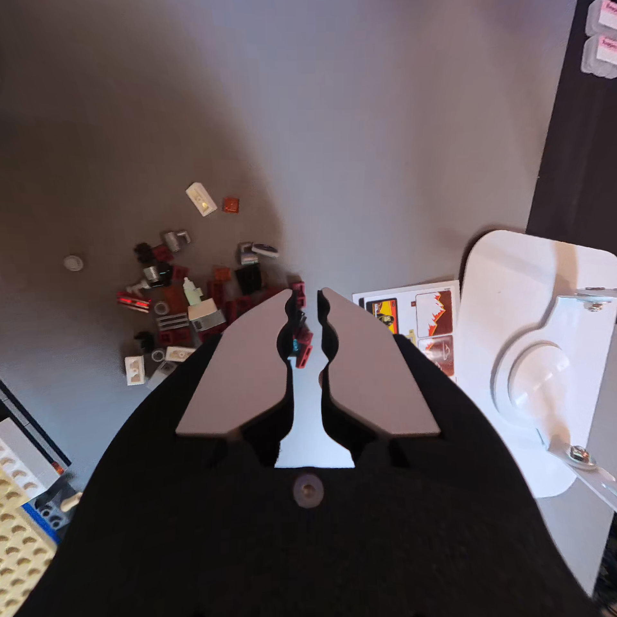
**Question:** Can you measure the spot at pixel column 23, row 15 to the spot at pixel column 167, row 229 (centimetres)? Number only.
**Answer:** 10.9

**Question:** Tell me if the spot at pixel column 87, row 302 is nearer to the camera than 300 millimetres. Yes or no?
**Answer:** yes

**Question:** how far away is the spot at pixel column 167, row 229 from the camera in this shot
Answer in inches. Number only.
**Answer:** 5.7

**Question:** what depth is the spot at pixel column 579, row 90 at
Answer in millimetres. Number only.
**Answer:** 200

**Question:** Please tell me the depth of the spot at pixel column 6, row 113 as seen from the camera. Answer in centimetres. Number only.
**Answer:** 12.3

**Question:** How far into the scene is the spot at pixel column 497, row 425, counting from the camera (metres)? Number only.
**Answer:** 0.216

